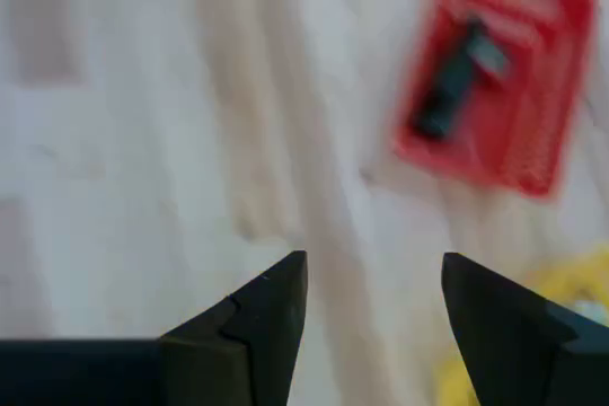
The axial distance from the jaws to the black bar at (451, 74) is 19 centimeters.
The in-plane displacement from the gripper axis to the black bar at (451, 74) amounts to 7 centimeters right and 5 centimeters up.
